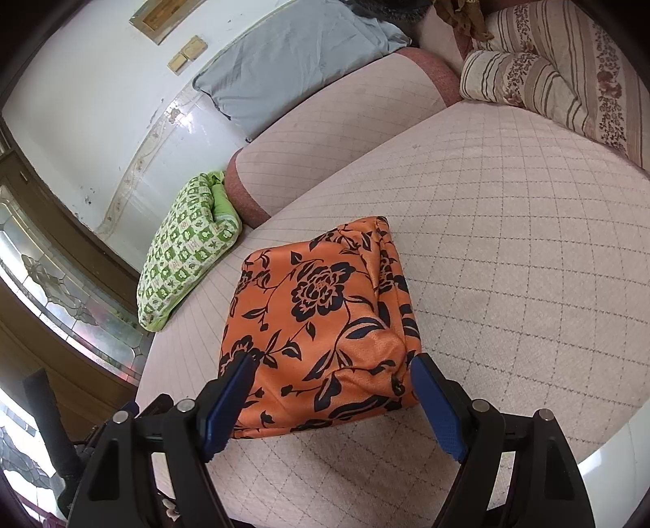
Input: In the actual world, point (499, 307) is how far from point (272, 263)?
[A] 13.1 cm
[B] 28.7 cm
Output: B
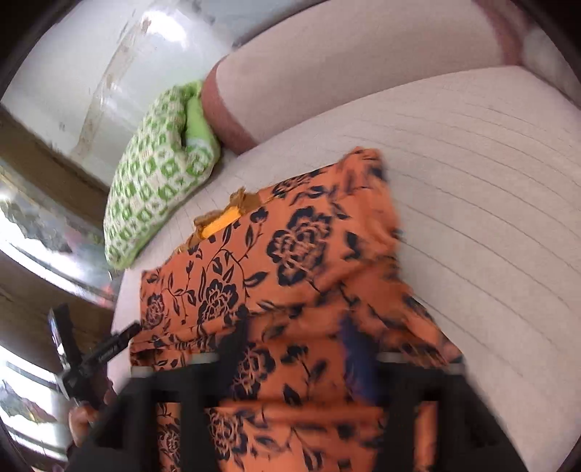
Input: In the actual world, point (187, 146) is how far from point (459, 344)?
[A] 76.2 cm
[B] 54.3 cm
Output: B
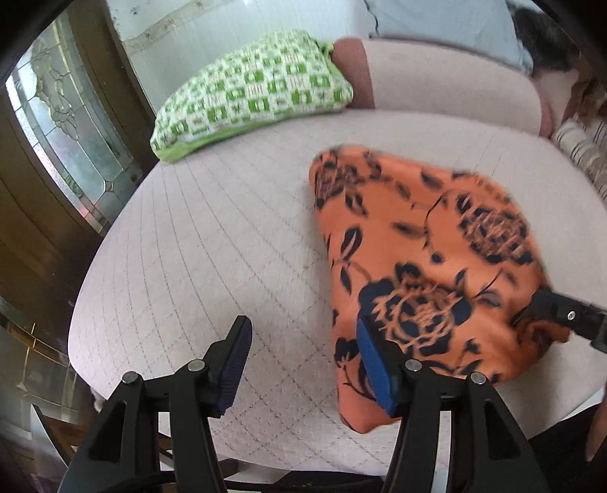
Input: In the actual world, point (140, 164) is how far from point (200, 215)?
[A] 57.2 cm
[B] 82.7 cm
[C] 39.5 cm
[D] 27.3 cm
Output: B
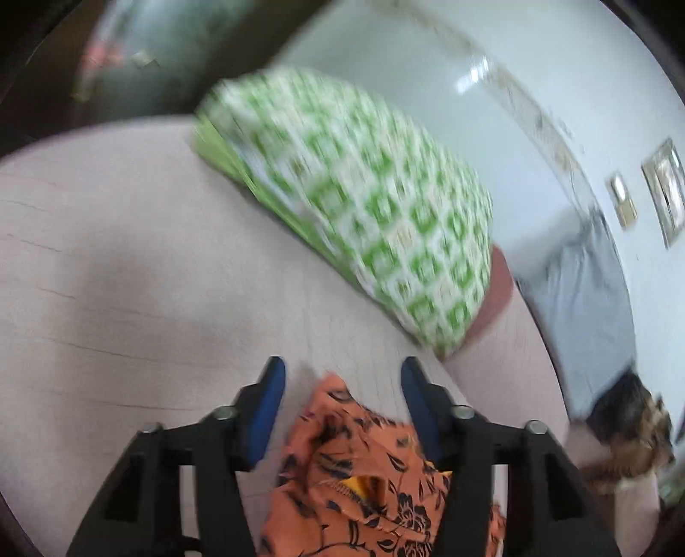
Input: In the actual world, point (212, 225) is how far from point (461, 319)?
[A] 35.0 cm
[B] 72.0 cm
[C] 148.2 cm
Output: A
